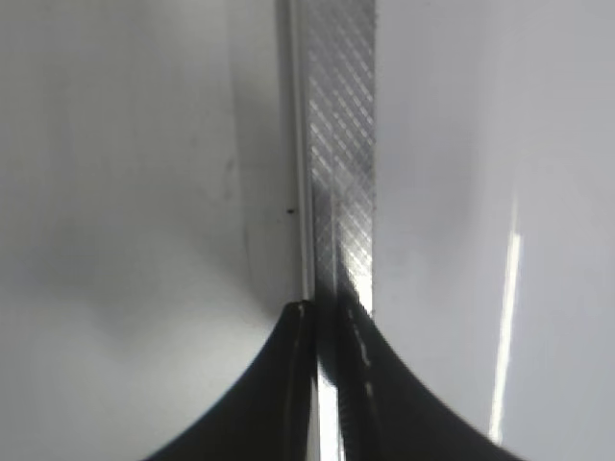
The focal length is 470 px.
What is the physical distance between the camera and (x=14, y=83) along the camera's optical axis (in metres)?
0.10

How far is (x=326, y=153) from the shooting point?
0.322ft

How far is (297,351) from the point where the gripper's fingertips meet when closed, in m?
0.03

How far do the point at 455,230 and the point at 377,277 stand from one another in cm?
2.3

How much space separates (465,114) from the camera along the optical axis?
0.11m

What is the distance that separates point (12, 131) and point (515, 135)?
112mm

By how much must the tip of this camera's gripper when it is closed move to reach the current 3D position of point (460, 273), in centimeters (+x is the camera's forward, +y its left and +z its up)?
(0.4, -3.7, 2.0)

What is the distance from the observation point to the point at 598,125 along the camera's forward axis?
0.12 metres

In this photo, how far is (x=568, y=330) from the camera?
0.455ft

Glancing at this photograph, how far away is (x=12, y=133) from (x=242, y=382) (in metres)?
0.07

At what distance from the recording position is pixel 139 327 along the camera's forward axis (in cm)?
11.5

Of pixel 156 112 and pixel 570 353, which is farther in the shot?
pixel 570 353

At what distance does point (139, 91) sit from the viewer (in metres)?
0.10

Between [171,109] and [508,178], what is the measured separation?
3.21 inches

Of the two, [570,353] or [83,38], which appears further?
[570,353]

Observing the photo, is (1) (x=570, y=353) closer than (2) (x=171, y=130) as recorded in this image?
No

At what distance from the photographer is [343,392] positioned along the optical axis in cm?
9.6

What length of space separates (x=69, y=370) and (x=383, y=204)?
8.6 centimetres

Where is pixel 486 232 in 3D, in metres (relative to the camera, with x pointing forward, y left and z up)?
(0.121, -0.046, -0.005)

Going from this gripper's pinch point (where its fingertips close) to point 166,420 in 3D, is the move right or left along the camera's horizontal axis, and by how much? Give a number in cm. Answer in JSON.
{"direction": "left", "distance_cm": 4.0}

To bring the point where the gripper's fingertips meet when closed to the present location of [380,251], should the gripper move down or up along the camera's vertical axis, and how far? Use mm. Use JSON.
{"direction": "up", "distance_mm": 26}

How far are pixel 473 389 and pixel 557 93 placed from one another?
0.08 m

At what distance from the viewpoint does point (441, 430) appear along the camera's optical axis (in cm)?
6.8

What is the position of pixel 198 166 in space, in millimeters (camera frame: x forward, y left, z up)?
(102, 24, 10)

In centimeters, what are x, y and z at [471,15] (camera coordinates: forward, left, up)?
(10.3, -3.5, 4.3)
